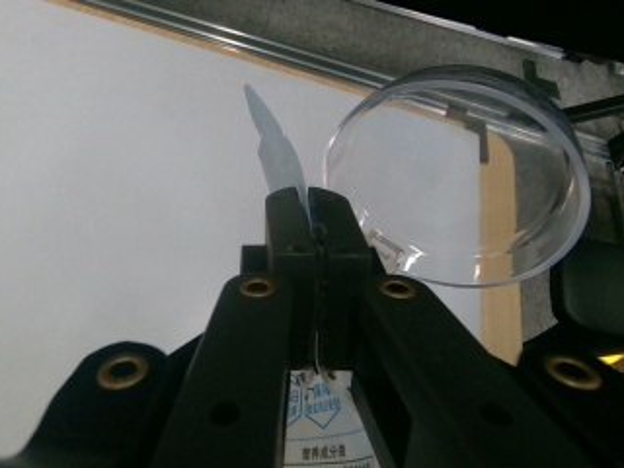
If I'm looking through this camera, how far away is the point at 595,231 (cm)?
130.3 centimeters.

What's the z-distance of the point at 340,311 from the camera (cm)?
9.0 centimeters.

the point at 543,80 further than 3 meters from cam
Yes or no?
No.

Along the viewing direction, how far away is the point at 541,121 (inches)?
4.4 inches.

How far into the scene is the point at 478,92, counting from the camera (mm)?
115 millimeters.

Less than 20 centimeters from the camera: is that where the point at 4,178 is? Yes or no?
No.

